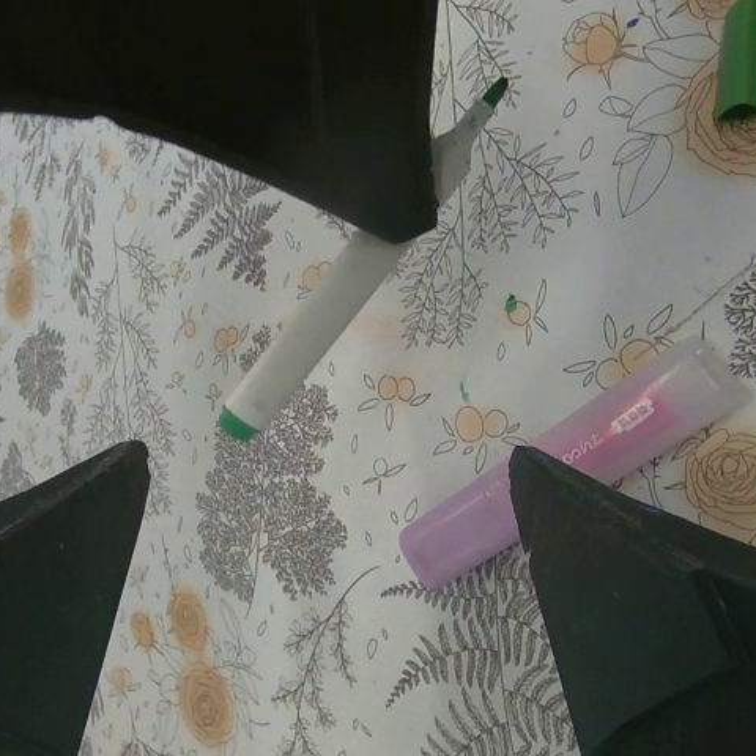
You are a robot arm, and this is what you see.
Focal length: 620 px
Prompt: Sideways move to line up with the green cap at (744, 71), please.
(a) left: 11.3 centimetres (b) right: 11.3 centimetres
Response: b

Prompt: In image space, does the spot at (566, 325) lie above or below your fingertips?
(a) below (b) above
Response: b

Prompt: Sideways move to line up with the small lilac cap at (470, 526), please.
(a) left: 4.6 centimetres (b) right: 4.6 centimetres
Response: b

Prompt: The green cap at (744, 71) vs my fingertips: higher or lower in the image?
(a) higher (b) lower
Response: a

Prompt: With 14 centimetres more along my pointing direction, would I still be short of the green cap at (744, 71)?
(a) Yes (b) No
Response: b

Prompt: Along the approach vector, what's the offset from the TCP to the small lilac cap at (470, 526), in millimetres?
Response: 12 millimetres.

